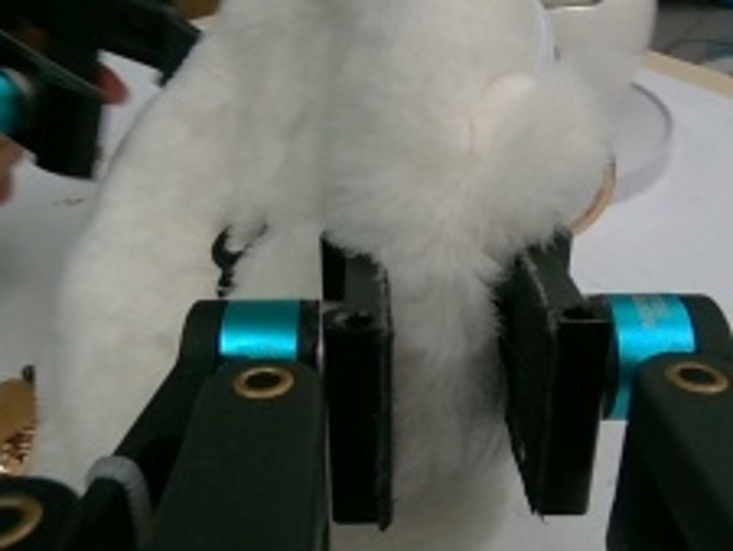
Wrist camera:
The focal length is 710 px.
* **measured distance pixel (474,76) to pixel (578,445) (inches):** 2.2
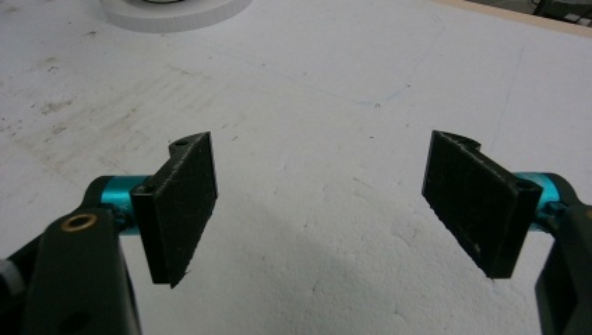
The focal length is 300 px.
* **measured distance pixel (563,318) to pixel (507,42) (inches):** 11.5
